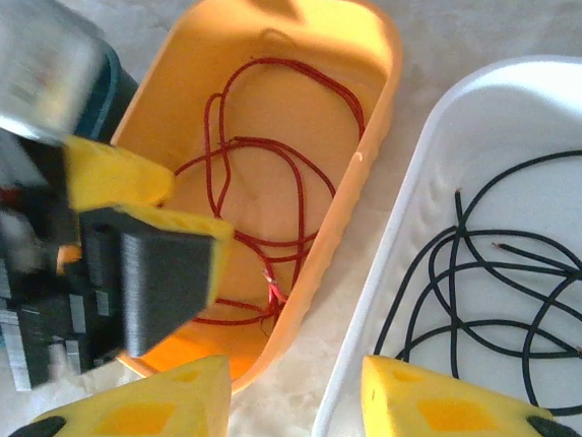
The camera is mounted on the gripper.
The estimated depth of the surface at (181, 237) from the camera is 149 millimetres.
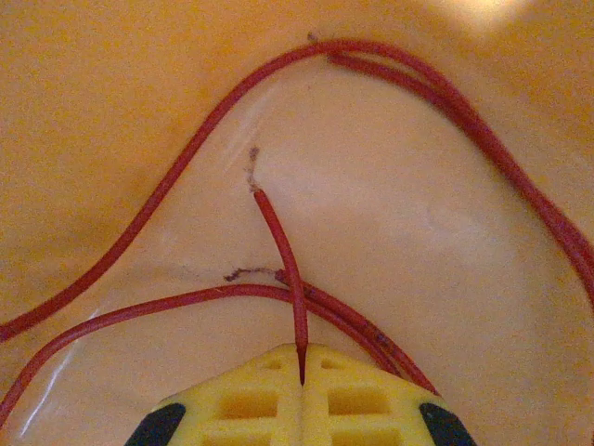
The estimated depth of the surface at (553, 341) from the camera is 99 millimetres.
